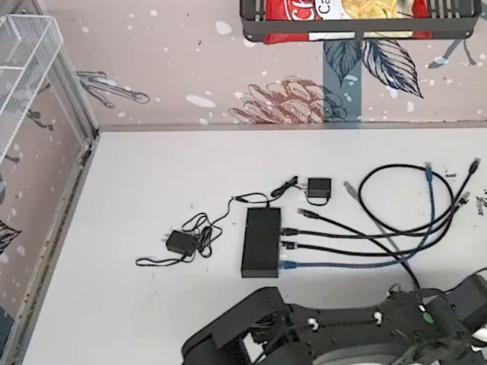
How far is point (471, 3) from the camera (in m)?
0.960
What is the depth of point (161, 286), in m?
0.991
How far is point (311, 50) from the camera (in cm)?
115.6
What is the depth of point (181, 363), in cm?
54.5
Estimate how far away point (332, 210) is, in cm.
109.7
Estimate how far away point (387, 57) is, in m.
1.178
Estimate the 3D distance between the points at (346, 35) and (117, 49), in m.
0.515
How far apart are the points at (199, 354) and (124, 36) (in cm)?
79.7
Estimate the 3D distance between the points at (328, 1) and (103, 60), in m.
0.538
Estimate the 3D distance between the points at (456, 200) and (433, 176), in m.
0.077
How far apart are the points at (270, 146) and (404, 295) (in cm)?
67.3
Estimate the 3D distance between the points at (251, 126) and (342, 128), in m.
0.216
